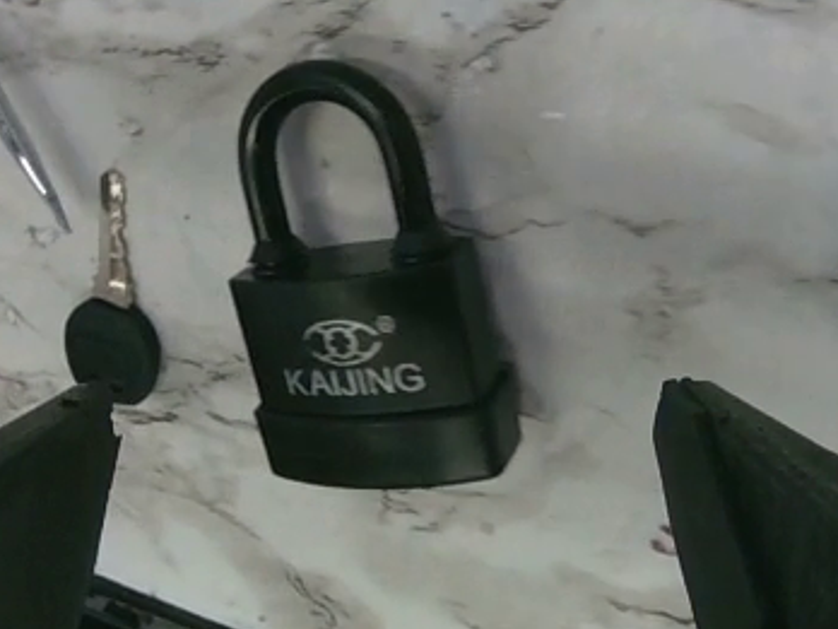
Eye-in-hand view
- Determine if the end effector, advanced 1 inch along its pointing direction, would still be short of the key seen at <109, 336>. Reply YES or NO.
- YES
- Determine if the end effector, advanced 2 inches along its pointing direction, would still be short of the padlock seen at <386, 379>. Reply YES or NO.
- NO
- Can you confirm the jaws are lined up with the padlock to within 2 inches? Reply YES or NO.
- YES
